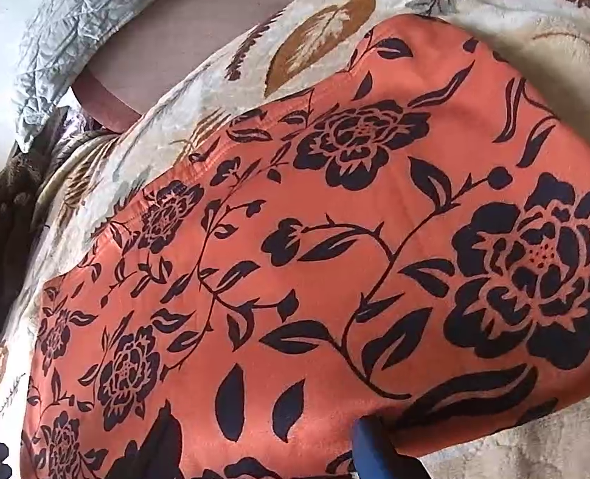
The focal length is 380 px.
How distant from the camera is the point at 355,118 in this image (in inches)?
8.35

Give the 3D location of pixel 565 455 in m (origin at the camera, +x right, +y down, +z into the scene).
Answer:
(0.103, 0.070, 0.094)

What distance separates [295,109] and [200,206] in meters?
0.10

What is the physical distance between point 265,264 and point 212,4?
52.1cm

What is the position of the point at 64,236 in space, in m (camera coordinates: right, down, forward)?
(-0.363, -0.022, 0.520)

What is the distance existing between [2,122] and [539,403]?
1315 millimetres

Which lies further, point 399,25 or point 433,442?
point 399,25

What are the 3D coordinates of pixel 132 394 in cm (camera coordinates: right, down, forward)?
(-10.1, 9.3, 20.4)

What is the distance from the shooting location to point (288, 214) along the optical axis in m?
0.20

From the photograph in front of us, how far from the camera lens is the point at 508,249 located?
122mm

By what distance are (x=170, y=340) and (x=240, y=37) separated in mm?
478

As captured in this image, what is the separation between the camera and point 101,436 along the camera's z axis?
0.20m

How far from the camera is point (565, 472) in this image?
90mm

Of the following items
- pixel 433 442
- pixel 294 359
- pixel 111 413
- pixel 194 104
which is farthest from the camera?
pixel 194 104

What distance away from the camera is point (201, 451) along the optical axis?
5.69 inches

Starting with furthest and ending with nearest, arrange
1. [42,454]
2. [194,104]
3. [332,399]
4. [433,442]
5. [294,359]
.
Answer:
[194,104]
[42,454]
[294,359]
[332,399]
[433,442]

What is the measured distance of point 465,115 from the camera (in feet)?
0.54

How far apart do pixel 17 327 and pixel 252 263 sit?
541mm

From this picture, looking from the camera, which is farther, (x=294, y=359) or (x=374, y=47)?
(x=374, y=47)

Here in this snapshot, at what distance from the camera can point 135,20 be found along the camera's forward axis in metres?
0.51

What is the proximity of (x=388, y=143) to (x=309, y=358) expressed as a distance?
0.11 meters

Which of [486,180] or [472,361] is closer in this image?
[472,361]

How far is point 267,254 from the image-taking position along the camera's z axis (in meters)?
0.19
